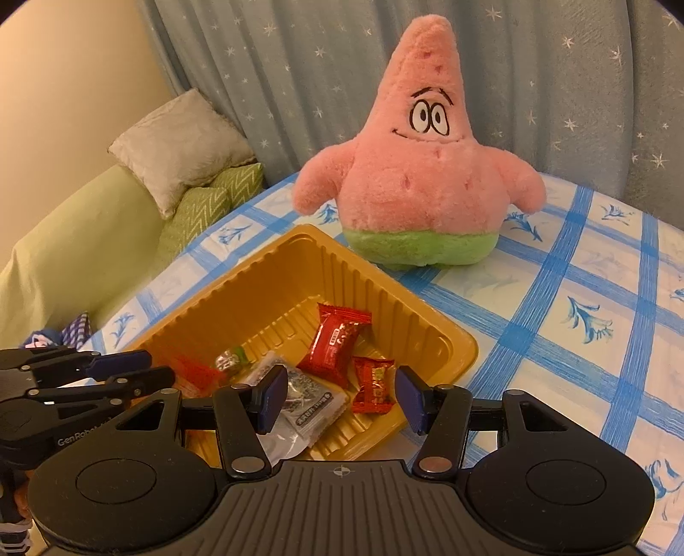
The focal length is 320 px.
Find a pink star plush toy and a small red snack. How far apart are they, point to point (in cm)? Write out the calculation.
Pink star plush toy: at (419, 192), depth ≈ 23.3 cm
Small red snack: at (328, 356), depth ≈ 24.6 cm
Offset in the image plane ≈ 14.5 cm
Depth offset = 24.6 - 23.3 = 1.3 cm
Distance = sqrt(offset in the image plane^2 + depth offset^2) = sqrt(14.5^2 + 1.3^2) = 14.6 cm
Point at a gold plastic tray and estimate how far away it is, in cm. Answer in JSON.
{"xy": [260, 307], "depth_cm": 31.0}
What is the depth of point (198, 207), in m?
0.855
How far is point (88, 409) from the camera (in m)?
0.124
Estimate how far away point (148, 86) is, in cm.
101.9
